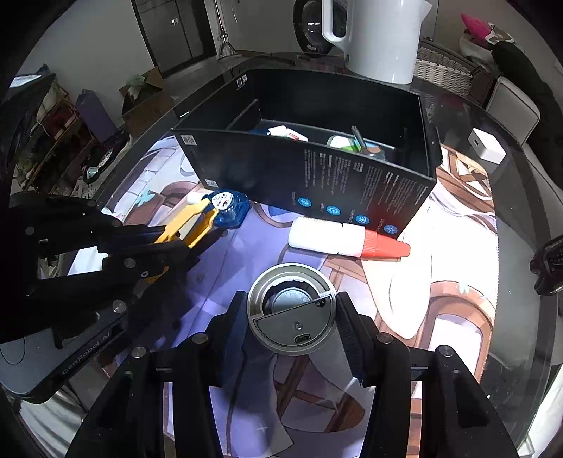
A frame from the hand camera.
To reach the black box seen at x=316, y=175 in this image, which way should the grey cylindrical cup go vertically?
Up.

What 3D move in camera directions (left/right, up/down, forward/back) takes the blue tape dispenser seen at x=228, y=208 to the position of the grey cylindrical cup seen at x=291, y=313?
48 mm to the right, 65 mm down and 43 mm back.

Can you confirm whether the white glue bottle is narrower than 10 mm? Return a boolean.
False

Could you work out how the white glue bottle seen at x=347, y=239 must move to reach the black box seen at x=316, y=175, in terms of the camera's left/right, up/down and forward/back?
21 mm to the left, 37 mm up and 15 mm back.

